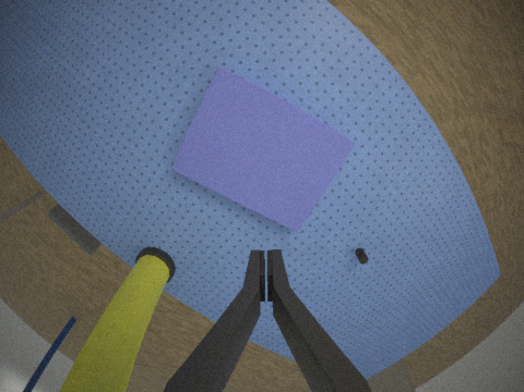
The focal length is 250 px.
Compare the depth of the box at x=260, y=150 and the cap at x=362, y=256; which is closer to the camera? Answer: the box
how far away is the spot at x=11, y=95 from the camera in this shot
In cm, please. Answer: 34.3 cm
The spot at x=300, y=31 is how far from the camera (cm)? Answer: 33.0 cm
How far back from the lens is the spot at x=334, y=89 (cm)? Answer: 36.4 cm
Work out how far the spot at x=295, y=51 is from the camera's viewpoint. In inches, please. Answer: 13.5 in
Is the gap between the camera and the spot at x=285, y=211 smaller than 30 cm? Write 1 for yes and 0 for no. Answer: 0
